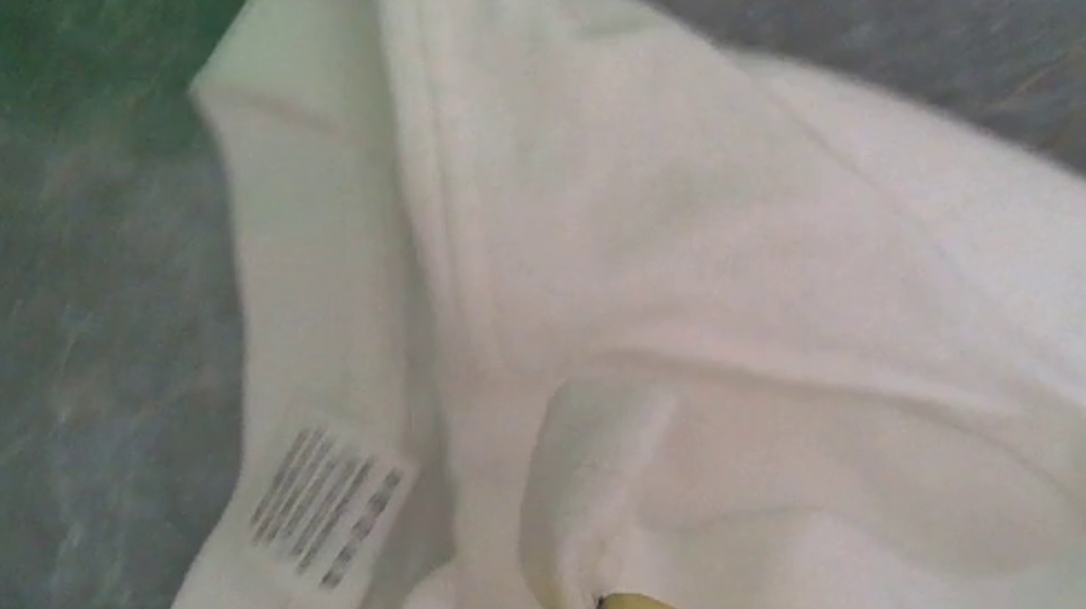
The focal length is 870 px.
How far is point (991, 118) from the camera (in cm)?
18.5
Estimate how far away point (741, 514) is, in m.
0.169
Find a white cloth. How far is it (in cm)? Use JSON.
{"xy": [927, 408], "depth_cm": 17.6}
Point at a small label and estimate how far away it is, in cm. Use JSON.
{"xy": [326, 497], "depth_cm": 16.0}
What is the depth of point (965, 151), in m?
0.180
